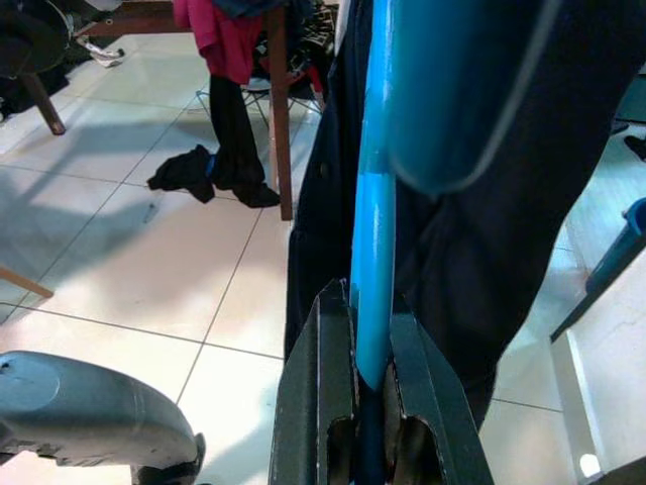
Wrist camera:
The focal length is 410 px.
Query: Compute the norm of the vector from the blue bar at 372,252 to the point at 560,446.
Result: 1.010 m
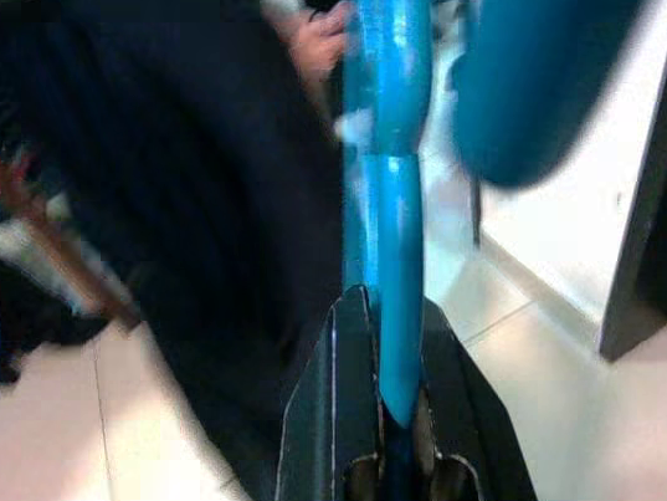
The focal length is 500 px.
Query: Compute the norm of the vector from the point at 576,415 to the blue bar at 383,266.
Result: 0.897 m
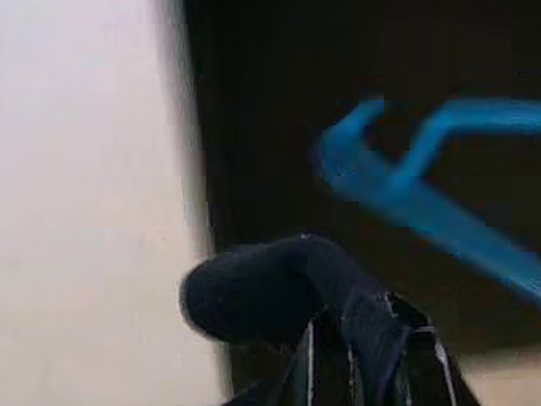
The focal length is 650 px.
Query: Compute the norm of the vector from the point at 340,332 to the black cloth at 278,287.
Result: 0.030 m
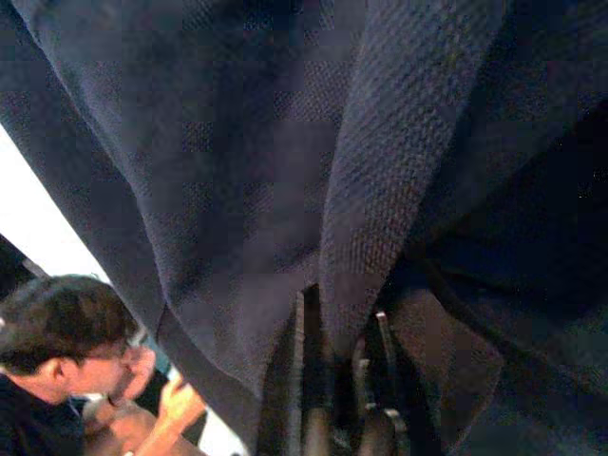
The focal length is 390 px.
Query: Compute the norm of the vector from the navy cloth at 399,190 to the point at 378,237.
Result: 0.009 m
